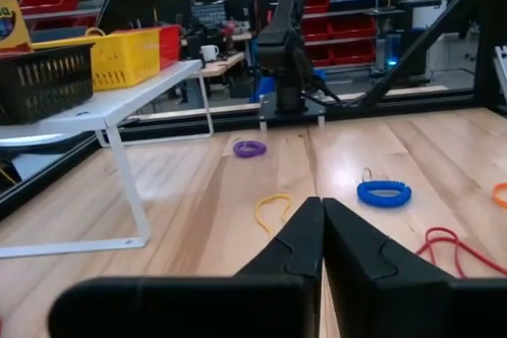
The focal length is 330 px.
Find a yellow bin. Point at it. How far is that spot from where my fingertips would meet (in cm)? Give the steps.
Where the fingertips would meet: pixel (323, 215), depth ≈ 11.0 cm
Yellow bin: pixel (123, 51), depth ≈ 35.5 cm
Forward = object depth - fingertip depth = 35.5 - 11.0 = 24.5 cm
Right of the fingertips ≈ -19.4 cm
Down from the fingertips ≈ -13.4 cm
Total distance = √(forward² + right² + down²) = √(24.5² + (-19.4)² + (-13.4)²) = 34.0 cm
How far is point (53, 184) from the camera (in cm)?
48.4
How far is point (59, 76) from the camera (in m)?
0.29
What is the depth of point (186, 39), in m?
1.97
